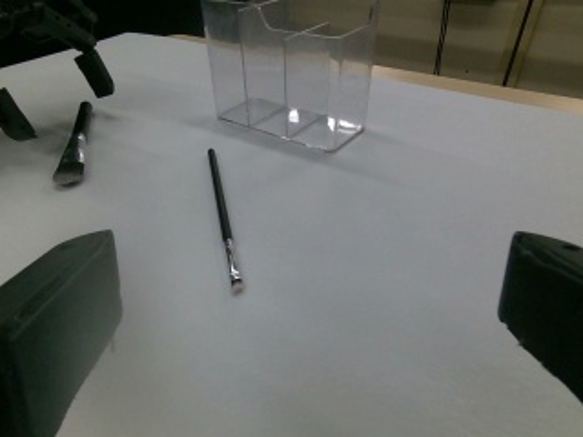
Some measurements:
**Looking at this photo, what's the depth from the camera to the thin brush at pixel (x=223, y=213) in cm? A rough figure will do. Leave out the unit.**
24

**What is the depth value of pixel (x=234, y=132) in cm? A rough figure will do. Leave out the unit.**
34

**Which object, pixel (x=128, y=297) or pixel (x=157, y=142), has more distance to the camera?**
pixel (x=157, y=142)

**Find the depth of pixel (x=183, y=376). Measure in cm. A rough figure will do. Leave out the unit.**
16

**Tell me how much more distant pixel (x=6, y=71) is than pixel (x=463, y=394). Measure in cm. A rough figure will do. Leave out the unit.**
34

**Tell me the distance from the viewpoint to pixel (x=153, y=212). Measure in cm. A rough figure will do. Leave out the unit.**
25

